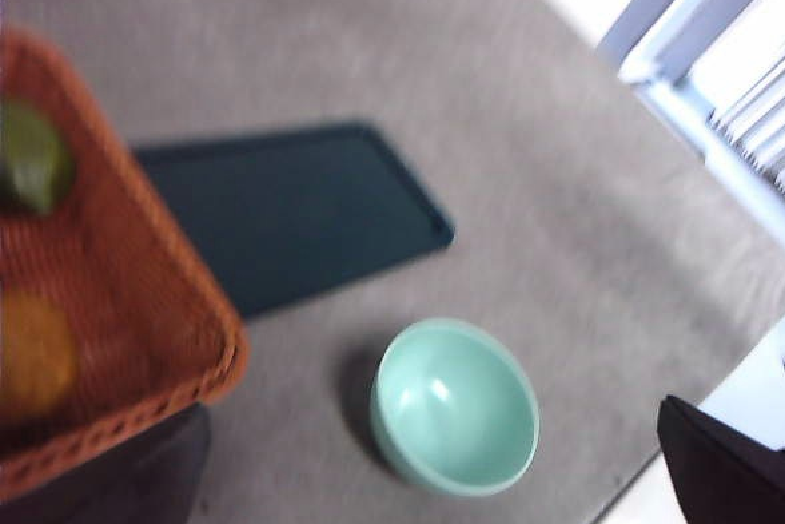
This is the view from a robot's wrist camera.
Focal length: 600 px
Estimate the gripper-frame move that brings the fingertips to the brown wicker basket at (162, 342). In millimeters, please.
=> Shift 164mm to the left, 95mm down and 218mm forward.
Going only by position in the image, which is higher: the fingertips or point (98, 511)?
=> The fingertips are higher in the image.
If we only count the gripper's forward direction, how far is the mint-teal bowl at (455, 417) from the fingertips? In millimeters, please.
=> 272mm.
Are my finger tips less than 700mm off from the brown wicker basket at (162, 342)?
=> yes
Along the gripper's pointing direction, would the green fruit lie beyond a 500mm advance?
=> no
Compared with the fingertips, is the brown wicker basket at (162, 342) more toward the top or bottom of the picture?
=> The brown wicker basket at (162, 342) is closer to the top edge than the fingertips.
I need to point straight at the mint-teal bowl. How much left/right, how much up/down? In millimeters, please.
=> Just 12mm to the right and 185mm down.
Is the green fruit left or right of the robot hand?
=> It's left for the green fruit.
